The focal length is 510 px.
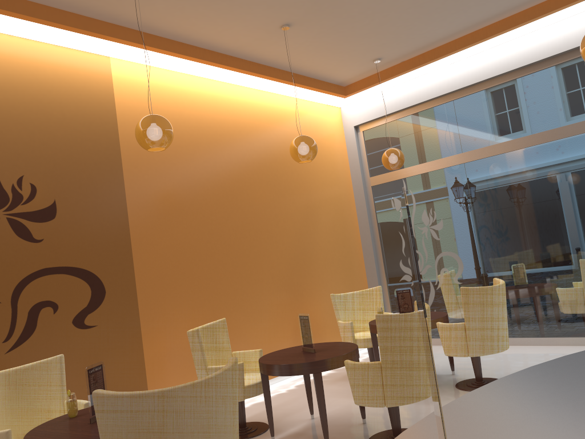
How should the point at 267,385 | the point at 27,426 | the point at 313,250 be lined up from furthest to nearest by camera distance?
the point at 313,250, the point at 267,385, the point at 27,426

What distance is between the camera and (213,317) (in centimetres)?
575

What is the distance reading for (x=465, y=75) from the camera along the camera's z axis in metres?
6.86

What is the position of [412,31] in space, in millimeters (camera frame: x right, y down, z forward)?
(1441, -2249, 6071)

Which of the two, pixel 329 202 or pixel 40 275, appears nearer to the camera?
pixel 40 275

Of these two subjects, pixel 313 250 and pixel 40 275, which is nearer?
pixel 40 275

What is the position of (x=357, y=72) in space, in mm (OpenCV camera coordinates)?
(919, -2076, 7177)

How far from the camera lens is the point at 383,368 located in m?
3.61

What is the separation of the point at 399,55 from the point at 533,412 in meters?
6.39

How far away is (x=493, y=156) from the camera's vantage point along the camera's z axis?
22.1ft

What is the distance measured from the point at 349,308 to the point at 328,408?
1.81 m

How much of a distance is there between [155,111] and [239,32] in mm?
1260

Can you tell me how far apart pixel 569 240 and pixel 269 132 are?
13.2ft

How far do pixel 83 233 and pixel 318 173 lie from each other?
12.3 ft

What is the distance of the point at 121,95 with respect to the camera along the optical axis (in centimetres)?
536

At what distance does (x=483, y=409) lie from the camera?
1.05m

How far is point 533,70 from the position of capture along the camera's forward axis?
250 inches

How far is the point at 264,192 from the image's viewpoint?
6.68 metres

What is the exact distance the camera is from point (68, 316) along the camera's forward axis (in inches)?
180

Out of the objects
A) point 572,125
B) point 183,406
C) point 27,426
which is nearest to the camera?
point 183,406

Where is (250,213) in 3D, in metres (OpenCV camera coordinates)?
(-0.53, -0.08, 6.43)

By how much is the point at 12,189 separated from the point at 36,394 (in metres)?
1.76

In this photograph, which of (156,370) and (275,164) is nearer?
(156,370)
